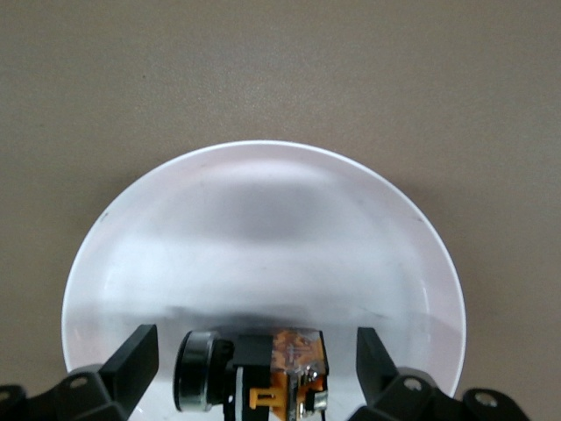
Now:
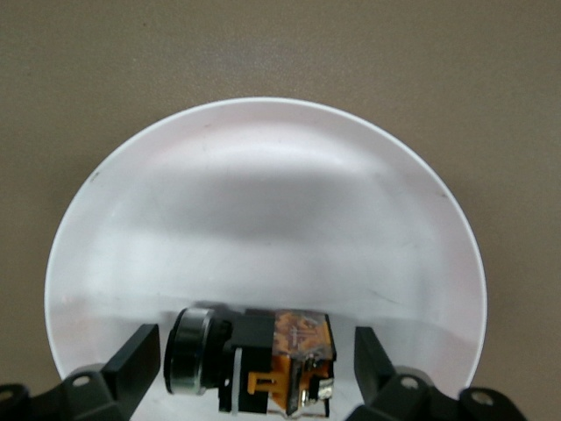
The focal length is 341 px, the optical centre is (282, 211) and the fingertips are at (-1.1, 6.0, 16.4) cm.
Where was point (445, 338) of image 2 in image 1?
[433, 343]
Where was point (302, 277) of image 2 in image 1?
[297, 295]
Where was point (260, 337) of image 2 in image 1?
[259, 355]
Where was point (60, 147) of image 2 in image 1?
[71, 189]
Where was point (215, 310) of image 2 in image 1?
[217, 332]
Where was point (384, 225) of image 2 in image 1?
[369, 246]
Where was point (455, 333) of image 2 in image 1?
[441, 335]
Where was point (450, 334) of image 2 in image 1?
[437, 336]
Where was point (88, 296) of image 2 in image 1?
[101, 311]
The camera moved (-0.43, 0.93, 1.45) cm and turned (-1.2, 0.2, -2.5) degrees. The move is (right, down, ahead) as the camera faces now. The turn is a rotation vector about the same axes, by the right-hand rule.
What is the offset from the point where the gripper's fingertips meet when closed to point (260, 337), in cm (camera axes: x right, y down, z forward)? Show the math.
In image 1: (259, 355)
Lens distortion: small
Without the rotation = (259, 355) rotated by (1.2, -0.2, 2.5) degrees = (252, 346)
Disparity in y = 346 - 337 = 9 px, too small to triangulate
Depth ~ 12.9 cm
Right of the camera = (x - centre x) * depth / focal length = (260 - 282) * 12.9 / 341 = -0.8 cm
Down from the camera = (y - centre y) * depth / focal length = (337 - 211) * 12.9 / 341 = 4.8 cm
From the fingertips = (right, down, depth) - fingertips = (-0.8, 4.8, 12.9) - (-1.1, 6.0, 16.4) = (0.3, -1.2, -3.5) cm
Would the fingertips close on that exact spot? maybe
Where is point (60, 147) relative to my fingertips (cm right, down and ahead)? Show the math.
In image 1: (71, 189)
Lens distortion: small
Without the rotation = (71, 189) rotated by (1.2, -0.2, 2.5) degrees = (70, 173)
Disparity in y = 173 - 147 = 26 px
Pixels from centre = 173 - 211 = -38 px
Depth = (focal length * move down - pixels from centre * move ahead) / disparity = (341 * 0.93 - (-38) * 1.45) / 26 = (317.13 - (-55.1)) / 26 = 372.23 / 26 = 14.3 cm
Right of the camera ~ -9.5 cm
Down from the camera ~ -2.7 cm
From the fingertips = (right, down, depth) - fingertips = (-9.5, -2.7, 14.3) - (-1.1, 6.0, 16.4) = (-8.4, -8.7, -2.1) cm
Would the fingertips close on that exact spot? no
